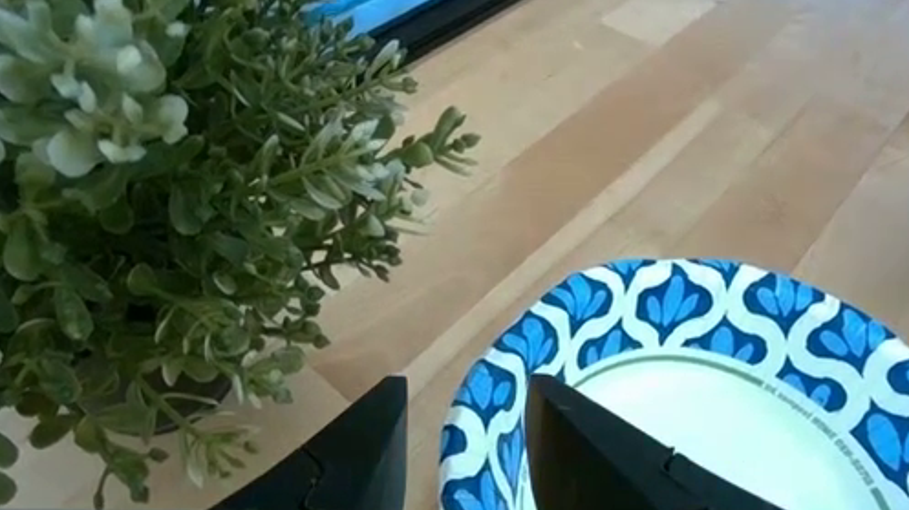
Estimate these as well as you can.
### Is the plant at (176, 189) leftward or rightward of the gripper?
Left.

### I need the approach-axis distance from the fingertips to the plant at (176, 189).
Approximately 0.9 cm.

